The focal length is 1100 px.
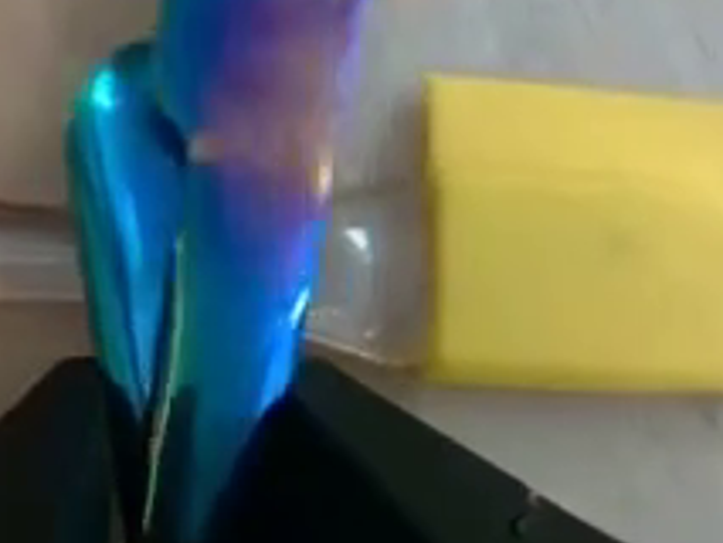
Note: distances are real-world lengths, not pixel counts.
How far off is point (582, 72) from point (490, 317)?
0.029 metres

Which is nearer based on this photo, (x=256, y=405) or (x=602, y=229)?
(x=256, y=405)

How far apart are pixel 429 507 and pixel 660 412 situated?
0.162 ft

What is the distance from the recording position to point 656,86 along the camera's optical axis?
12.4 centimetres

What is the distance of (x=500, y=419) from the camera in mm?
115

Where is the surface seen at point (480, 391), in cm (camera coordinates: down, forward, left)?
(1.2, 11.5, -1.1)

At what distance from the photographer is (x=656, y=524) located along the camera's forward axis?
0.117 m

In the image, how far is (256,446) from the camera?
9.5 cm

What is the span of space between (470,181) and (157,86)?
3.3 centimetres

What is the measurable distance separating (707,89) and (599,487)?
43 millimetres

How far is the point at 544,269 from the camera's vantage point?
0.374 ft

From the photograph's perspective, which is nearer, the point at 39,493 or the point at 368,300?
the point at 39,493

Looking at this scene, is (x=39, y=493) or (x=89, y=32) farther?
(x=89, y=32)

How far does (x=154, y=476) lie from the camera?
9.3cm

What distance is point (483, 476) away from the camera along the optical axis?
0.082 metres

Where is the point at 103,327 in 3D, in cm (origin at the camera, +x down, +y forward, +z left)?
(0.5, 9.6, 2.3)

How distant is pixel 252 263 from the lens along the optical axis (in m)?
0.098

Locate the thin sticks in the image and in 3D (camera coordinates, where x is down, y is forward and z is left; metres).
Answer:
[201, 351], at (0.007, 0.096, 0.014)
